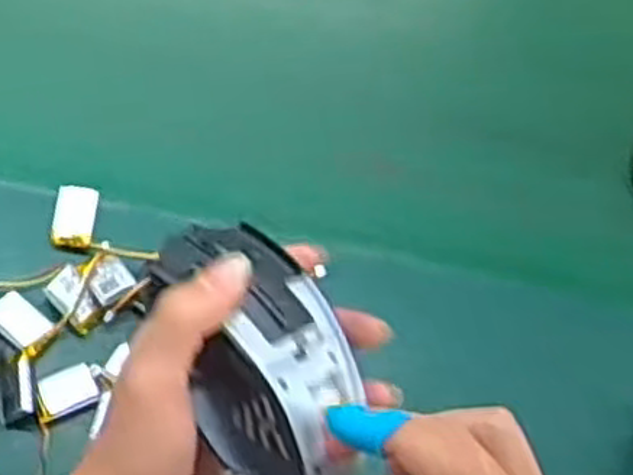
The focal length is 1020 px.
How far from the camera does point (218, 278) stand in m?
0.383

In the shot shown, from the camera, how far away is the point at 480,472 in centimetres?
37.2

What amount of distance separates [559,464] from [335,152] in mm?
209

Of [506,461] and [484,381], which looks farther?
[484,381]

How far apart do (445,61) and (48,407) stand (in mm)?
316

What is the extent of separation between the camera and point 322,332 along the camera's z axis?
0.411 metres

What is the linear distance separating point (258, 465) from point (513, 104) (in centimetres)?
32.4

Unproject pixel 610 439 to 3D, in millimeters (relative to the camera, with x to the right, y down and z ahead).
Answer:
(146, 104, 554)

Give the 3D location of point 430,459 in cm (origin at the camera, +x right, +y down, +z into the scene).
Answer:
(3.8, 7.7, 36.5)

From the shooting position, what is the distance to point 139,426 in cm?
37.4

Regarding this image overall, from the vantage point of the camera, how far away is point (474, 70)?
640mm

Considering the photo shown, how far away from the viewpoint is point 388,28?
0.637 m

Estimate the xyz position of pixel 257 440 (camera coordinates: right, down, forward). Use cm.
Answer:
(-2.3, 7.8, 39.3)

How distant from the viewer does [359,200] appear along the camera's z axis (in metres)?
0.599

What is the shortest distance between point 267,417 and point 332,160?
251 mm

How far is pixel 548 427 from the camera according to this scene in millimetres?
564

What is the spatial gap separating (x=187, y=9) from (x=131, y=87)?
0.058 m

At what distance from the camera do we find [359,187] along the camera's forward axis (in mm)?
605

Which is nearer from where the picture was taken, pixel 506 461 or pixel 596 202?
pixel 506 461

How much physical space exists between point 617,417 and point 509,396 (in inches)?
2.09
